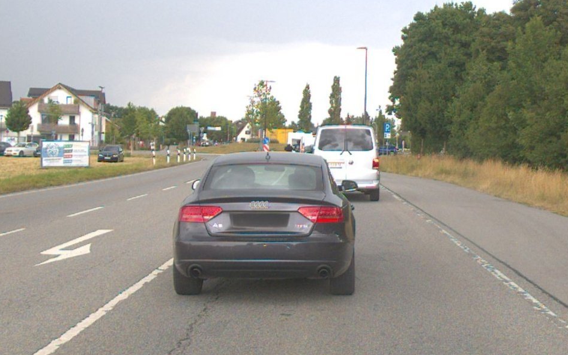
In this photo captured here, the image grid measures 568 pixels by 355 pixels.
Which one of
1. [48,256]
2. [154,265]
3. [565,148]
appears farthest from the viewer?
[565,148]

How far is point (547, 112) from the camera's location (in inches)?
1732

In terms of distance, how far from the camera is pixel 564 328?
7962mm

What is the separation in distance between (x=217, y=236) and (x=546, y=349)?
3194 millimetres

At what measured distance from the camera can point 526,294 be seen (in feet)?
32.6

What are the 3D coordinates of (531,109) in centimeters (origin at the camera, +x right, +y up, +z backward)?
(1181, 308, -4549)

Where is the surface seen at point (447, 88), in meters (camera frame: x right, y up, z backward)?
(11.59, 5.97, -67.86)

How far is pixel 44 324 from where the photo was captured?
8.42 m

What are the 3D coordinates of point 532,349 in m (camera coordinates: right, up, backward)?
(1.86, -1.23, -7.21)

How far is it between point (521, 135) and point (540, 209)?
21.4 m

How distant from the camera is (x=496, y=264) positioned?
1224cm

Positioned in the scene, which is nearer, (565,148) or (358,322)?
(358,322)

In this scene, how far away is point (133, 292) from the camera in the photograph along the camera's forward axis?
10183 mm

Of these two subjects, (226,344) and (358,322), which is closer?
(226,344)

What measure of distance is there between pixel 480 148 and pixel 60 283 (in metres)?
40.6

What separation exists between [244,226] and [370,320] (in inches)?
56.2

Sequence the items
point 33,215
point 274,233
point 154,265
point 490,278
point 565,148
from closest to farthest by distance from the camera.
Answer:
point 274,233 < point 490,278 < point 154,265 < point 33,215 < point 565,148

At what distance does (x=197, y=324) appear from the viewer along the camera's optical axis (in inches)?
332

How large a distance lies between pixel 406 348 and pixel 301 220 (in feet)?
6.63

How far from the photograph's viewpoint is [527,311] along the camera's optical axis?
29.1 ft

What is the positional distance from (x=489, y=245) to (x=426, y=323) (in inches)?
265

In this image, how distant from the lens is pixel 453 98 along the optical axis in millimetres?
62796

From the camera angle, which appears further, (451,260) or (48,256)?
(48,256)
